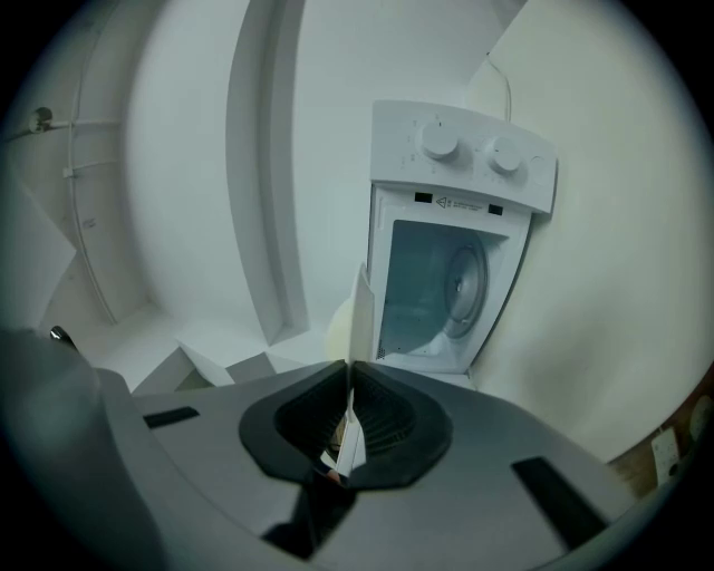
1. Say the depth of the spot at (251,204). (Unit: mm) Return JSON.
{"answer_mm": 543}
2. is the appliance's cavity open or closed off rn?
It looks open, with the inside of the cavity visible.
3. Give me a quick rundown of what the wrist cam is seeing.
Wide fisheye view over the gripper, looking at a white appliance with two round knobs that looks like a microwave. Most of the surroundings are plain white or pale surfaces. There's some thin piping or cabling along the wall on the left.
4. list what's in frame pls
A white microwave-like appliance with two knobs, white panels, a thin cable, wall piping or cabling, a power strip-like item at lower right and the gripper.
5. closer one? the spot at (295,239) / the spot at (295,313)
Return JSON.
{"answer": "spot at (295,239)"}
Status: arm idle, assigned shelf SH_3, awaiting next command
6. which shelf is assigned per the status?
Shelf SH_3
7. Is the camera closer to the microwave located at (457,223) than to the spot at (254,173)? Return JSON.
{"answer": true}
